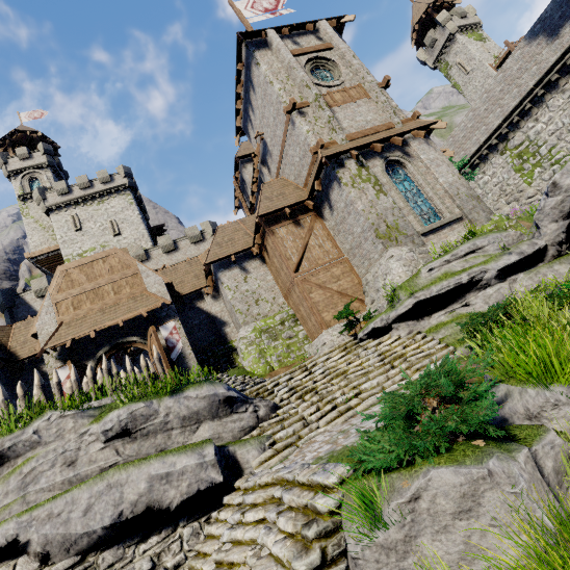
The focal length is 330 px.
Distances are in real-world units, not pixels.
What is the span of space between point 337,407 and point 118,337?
1228 cm

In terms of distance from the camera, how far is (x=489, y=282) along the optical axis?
37.7 ft

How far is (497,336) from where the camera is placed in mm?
5105

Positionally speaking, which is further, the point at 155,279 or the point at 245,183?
the point at 245,183

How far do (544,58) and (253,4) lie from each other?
19622 millimetres

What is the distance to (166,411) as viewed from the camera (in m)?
8.87

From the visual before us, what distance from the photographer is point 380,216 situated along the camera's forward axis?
47.7ft

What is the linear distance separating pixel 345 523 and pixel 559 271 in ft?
37.1

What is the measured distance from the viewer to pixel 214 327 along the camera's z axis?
68.0 feet

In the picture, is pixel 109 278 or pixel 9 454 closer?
pixel 9 454

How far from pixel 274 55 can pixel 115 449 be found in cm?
1964

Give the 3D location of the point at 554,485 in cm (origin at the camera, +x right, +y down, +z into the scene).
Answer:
(288, 213, 363)

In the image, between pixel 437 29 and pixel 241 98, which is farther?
pixel 437 29

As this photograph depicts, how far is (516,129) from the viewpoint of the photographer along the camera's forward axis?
23137 millimetres

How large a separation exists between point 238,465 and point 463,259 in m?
10.1

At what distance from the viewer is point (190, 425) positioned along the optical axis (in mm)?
9062

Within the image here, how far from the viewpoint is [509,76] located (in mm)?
21802

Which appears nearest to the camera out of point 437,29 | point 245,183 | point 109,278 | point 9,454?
point 9,454

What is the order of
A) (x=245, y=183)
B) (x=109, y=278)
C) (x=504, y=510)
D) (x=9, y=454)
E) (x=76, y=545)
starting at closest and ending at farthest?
1. (x=504, y=510)
2. (x=76, y=545)
3. (x=9, y=454)
4. (x=109, y=278)
5. (x=245, y=183)

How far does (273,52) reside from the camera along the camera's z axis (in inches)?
709

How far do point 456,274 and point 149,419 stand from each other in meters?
10.8

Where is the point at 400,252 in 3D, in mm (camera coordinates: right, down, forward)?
(4715, -1344, 13613)

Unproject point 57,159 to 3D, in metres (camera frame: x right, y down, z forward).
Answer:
(-33.54, -18.51, 48.26)
